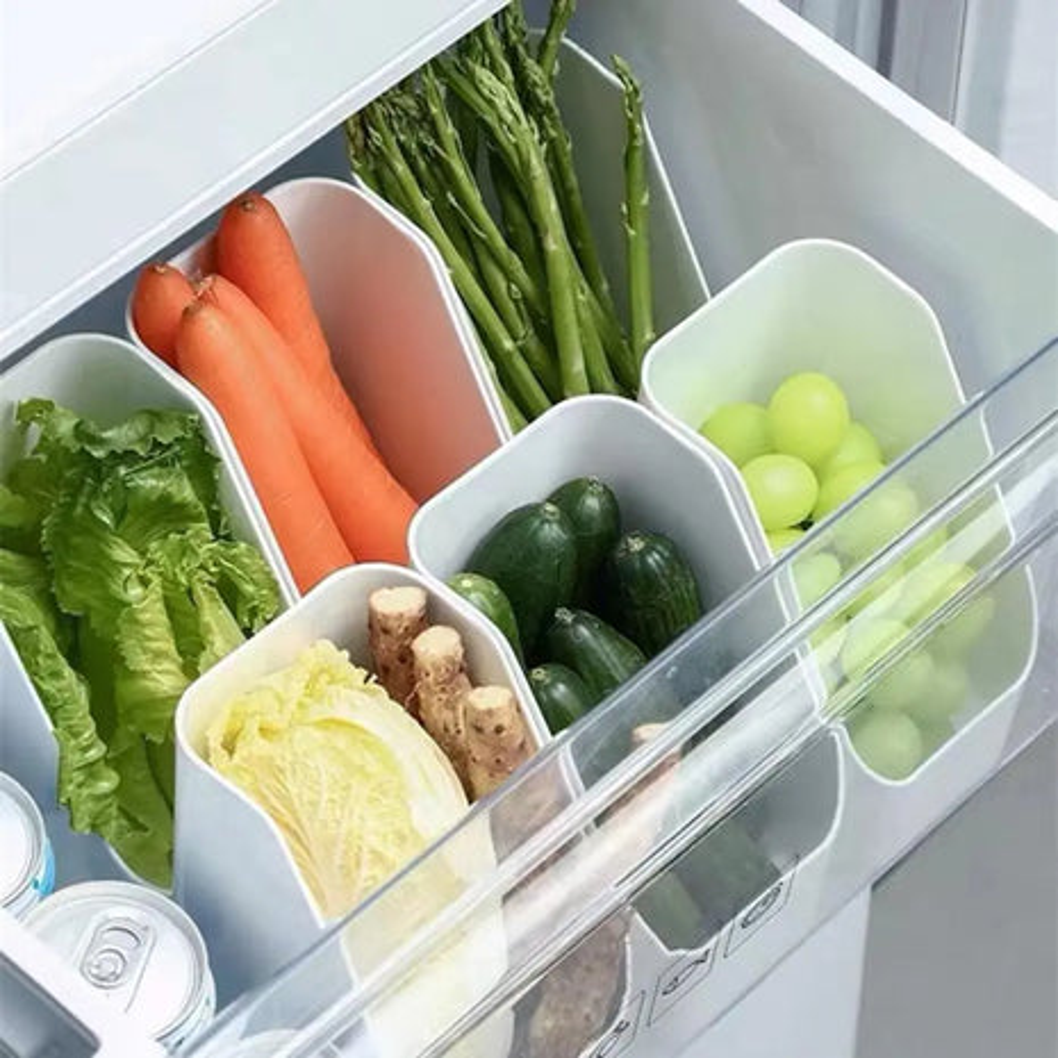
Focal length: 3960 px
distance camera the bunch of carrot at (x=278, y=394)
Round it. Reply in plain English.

In this image, the depth of the bunch of carrot at (x=278, y=394) is roughly 1.6m.

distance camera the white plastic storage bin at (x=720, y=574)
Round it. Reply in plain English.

In this image, the depth of the white plastic storage bin at (x=720, y=574) is roughly 1.6m.

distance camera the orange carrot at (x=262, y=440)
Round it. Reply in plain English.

In this image, the depth of the orange carrot at (x=262, y=440) is roughly 1.6m.

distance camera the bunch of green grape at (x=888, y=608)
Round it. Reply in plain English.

In this image, the depth of the bunch of green grape at (x=888, y=608) is roughly 1.5m.

